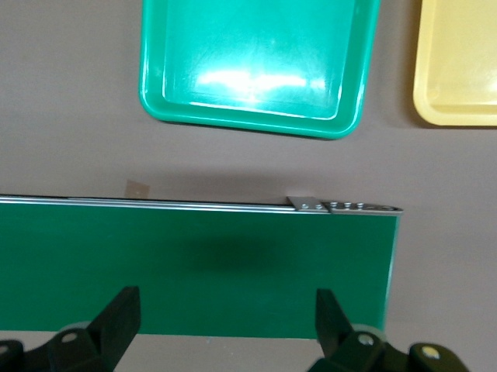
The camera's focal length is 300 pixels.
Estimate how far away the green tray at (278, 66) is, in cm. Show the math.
Physical size ≈ 25.0 cm
Opposite edges: (140, 69), (368, 69)
Size in the image = 368 - 140 = 228 px
Depth = focal length × physical size / size in the image = 300 × 25.0 / 228 = 32.9 cm
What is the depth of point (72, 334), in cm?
10.6
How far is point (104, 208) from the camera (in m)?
0.311
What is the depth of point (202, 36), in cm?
34.5
